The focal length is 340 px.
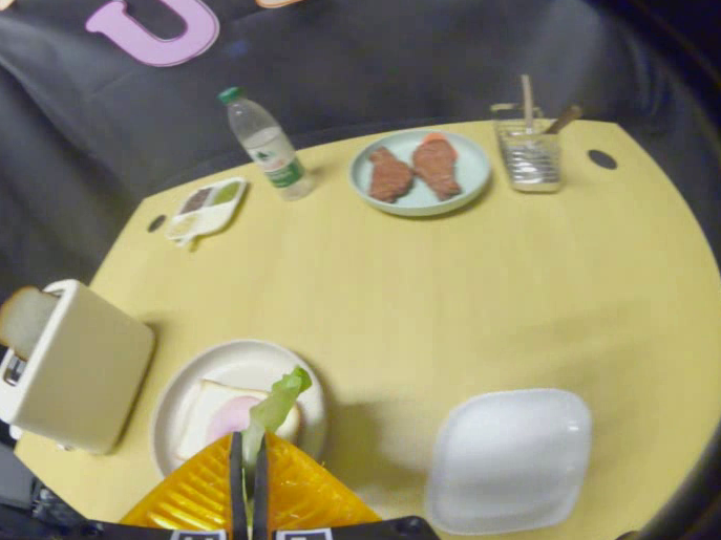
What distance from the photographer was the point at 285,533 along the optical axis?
0.059m

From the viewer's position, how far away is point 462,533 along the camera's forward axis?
0.193 metres

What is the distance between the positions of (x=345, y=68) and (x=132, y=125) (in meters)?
0.546

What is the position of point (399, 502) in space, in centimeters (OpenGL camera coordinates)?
(5.3, -22.4, -23.5)

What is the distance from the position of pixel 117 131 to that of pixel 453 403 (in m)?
0.970

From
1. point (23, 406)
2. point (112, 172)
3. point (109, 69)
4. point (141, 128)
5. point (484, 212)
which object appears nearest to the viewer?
point (23, 406)

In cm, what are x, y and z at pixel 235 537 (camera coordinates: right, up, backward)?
(-2.5, -7.8, -5.8)

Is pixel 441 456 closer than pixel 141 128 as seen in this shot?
Yes

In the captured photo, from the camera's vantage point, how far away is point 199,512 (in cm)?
6.6

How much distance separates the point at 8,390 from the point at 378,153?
663 mm

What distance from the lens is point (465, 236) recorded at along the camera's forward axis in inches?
16.58

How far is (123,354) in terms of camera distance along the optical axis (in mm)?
357

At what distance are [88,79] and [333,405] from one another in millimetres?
950

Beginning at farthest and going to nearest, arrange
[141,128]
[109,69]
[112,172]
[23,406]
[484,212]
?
1. [112,172]
2. [141,128]
3. [109,69]
4. [484,212]
5. [23,406]

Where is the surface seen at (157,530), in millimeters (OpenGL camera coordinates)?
(-42, -71, -48)

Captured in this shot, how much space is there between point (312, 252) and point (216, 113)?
1.696ft

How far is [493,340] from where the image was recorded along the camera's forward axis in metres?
0.324

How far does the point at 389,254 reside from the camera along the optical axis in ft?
1.415

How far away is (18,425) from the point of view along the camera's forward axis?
19.1cm

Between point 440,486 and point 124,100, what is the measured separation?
1.003 meters

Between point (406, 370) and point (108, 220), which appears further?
point (108, 220)

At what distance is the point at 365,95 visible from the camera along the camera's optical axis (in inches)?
25.55
